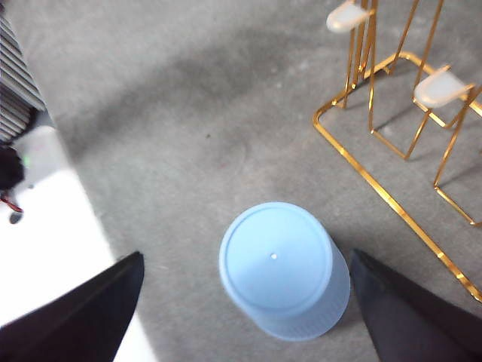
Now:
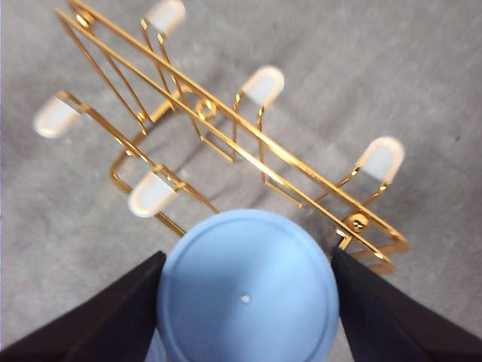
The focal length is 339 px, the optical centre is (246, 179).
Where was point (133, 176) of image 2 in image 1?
[334, 124]
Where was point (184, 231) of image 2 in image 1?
[379, 184]
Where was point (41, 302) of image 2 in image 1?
[230, 213]
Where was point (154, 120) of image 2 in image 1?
[366, 76]
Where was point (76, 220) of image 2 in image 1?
[274, 152]
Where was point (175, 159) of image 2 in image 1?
[379, 116]
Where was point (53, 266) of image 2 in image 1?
[247, 186]
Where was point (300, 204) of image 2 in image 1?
out of view
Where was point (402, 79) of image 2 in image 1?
out of view
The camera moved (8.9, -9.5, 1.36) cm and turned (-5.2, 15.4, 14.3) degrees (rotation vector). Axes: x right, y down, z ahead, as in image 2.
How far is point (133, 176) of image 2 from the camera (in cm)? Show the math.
In image 1: (334, 124)
Lens distortion: small
With the camera's turn undone = (334, 124) rotated by (5.2, -15.4, -14.3) degrees = (223, 85)
Shift in y = 85 − 176 = -91 px
Pixels from centre = 85 − 179 = -94 px
Depth = (focal length × move down − pixels from centre × move ahead) ÷ shift = (339 × (-9.5) − (-94) × 1.36) ÷ (-91) = (-3220.5 − (-127.84)) ÷ (-91) = -3092.66 ÷ (-91) = 34.0 cm
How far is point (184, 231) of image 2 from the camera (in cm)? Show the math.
In image 1: (379, 184)
Lens distortion: small
With the camera's turn undone = (379, 184) rotated by (5.2, -15.4, -14.3) degrees = (277, 134)
Shift in y = 134 − 231 = -97 px
Pixels from centre = 134 − 179 = -45 px
Depth = (focal length × move down − pixels from centre × move ahead) ÷ shift = (339 × (-9.5) − (-45) × 1.36) ÷ (-97) = (-3220.5 − (-61.2)) ÷ (-97) = -3159.3 ÷ (-97) = 32.6 cm
